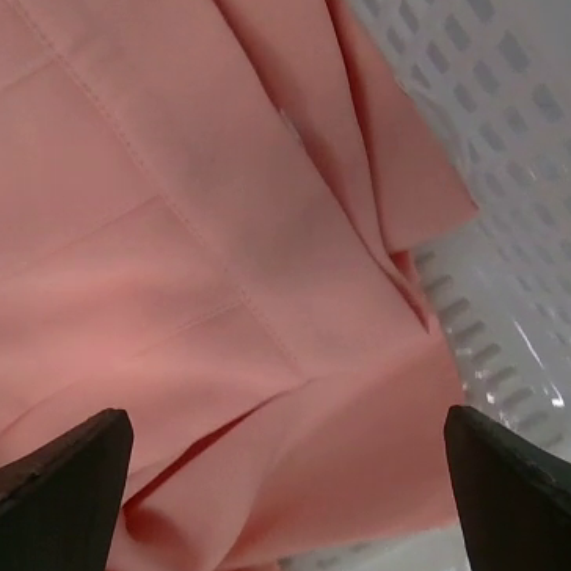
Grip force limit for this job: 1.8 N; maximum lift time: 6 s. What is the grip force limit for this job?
1.8 N

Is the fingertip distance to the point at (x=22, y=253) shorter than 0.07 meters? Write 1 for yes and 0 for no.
0

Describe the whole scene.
A piece of salmon-pink fabric with stitched seams and creases lies in a white plastic basket with rows of slots. Two dark gripper fingers reach in from the bottom left and bottom right corners.

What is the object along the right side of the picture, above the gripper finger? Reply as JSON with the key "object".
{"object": "white plastic basket with slotted holes"}

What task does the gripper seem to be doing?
It seems to be picking up or placing a piece of cloth in a basket.

